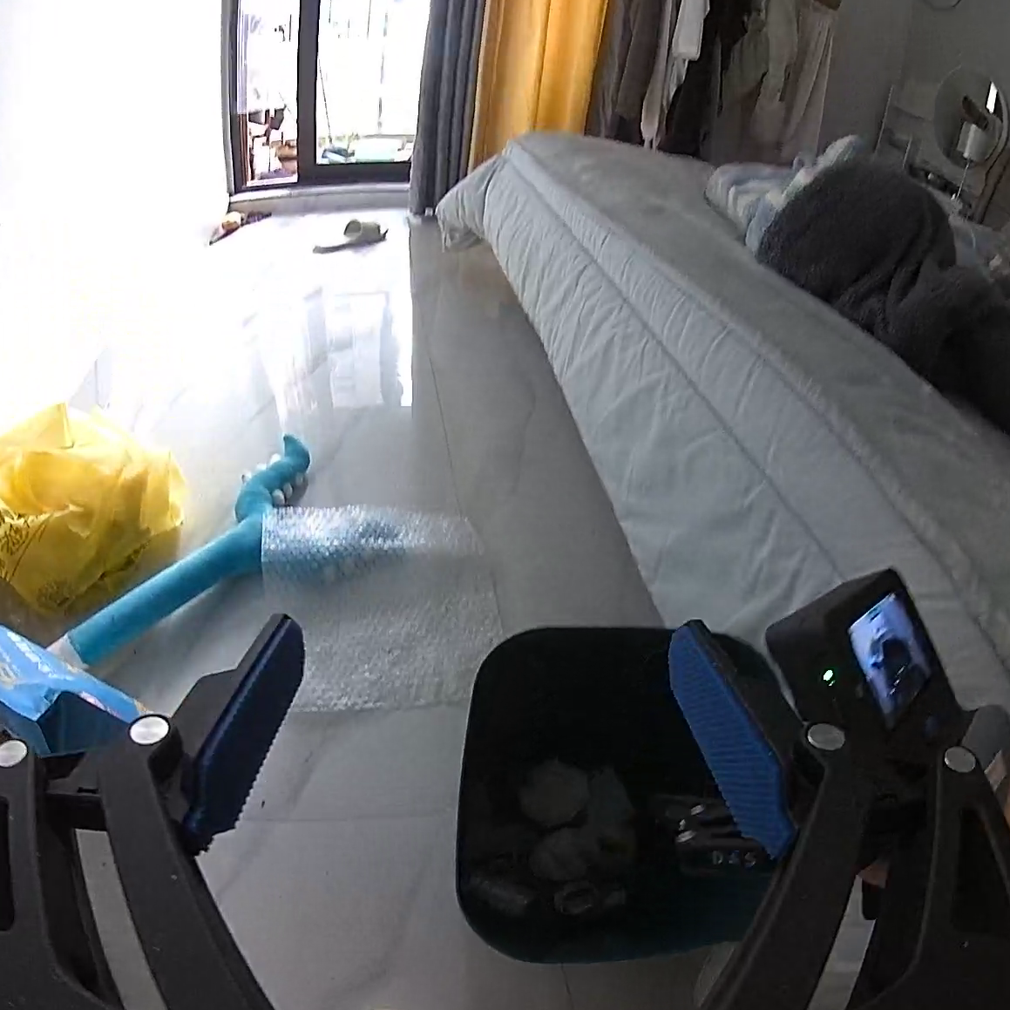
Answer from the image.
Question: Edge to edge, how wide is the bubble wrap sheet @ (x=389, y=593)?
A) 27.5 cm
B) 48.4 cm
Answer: A

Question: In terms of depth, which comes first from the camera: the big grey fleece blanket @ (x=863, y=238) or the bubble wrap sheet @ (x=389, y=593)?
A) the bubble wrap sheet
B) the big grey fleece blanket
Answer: B

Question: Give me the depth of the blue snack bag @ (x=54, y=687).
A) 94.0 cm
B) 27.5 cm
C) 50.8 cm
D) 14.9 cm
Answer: B

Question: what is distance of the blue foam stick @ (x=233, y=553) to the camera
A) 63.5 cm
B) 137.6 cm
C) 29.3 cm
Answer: A

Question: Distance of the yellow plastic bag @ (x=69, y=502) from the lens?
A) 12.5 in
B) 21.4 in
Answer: B

